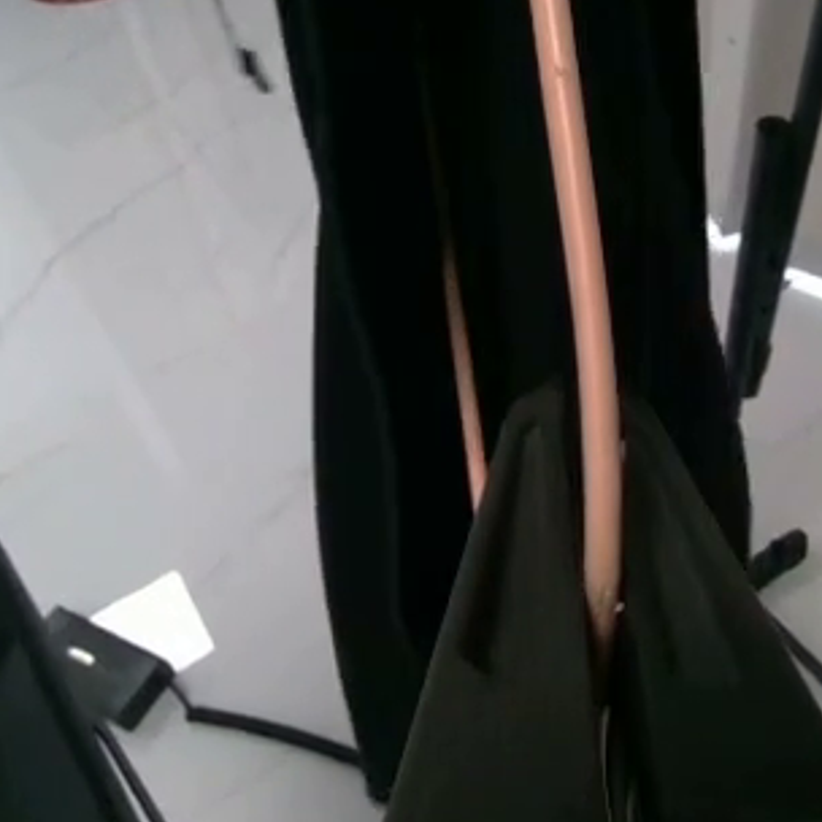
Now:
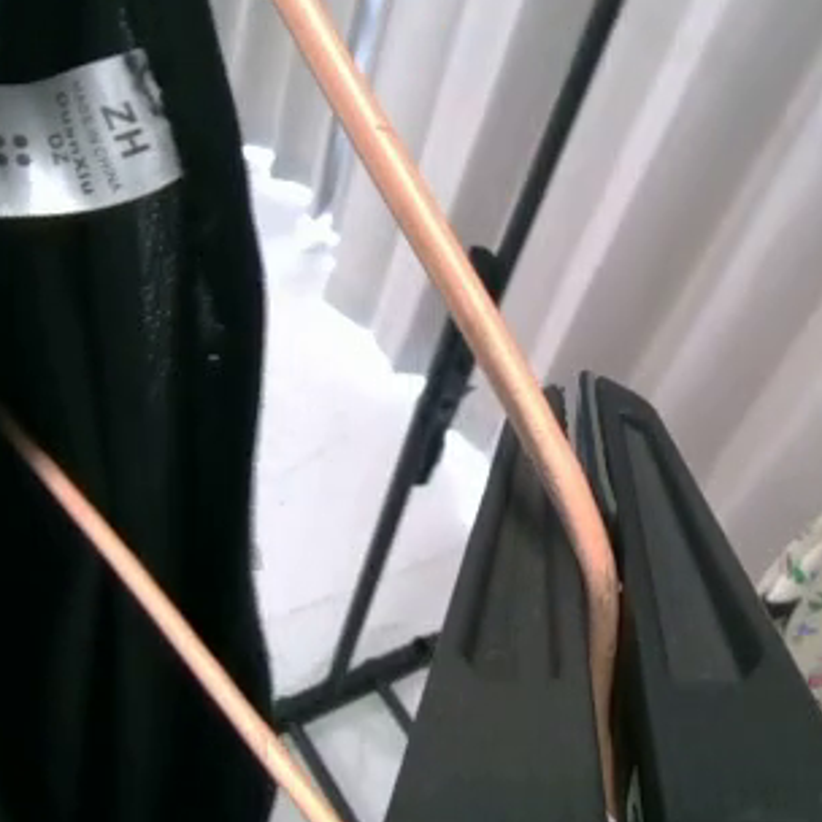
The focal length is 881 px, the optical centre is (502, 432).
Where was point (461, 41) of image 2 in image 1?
out of view
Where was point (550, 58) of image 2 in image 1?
out of view
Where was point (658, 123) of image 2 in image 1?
out of view
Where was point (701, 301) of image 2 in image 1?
out of view
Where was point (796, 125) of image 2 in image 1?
out of view
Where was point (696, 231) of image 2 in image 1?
out of view
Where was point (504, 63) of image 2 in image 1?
out of view
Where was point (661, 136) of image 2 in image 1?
out of view
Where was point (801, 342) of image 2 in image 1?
out of view
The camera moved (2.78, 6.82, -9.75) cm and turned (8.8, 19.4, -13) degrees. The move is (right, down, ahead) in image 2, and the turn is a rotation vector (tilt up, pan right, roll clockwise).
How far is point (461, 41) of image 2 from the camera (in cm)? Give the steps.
Match in image 1: out of view, so can't triangulate
Estimated depth ≈ 135.8 cm
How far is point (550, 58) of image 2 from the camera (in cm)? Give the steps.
Match in image 1: out of view, so can't triangulate
Estimated depth ≈ 123.9 cm
